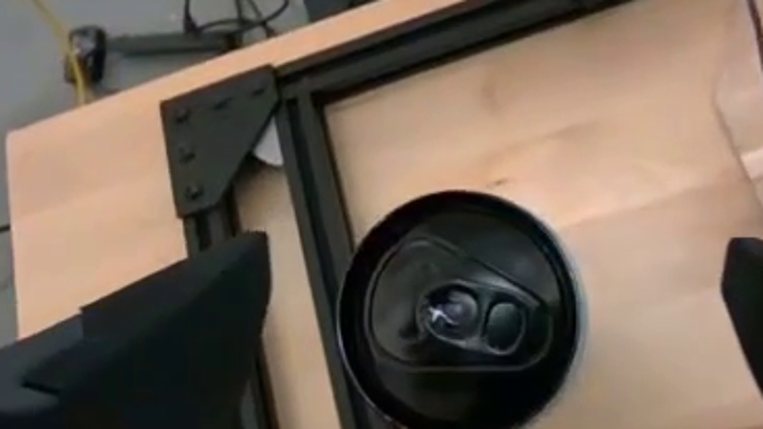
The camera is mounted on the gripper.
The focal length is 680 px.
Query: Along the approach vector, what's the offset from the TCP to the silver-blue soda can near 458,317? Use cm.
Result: It's 3.2 cm.
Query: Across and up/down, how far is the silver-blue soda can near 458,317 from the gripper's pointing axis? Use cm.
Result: You'd move 0.6 cm left and 3.0 cm down.
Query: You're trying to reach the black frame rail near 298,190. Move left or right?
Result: The black frame rail near 298,190? left.
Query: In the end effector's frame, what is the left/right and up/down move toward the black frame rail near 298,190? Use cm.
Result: You'd move 7.7 cm left and 6.9 cm down.
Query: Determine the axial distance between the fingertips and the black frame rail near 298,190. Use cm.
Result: Around 19.3 cm forward.
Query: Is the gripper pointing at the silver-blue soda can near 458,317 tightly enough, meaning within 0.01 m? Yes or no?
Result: No.
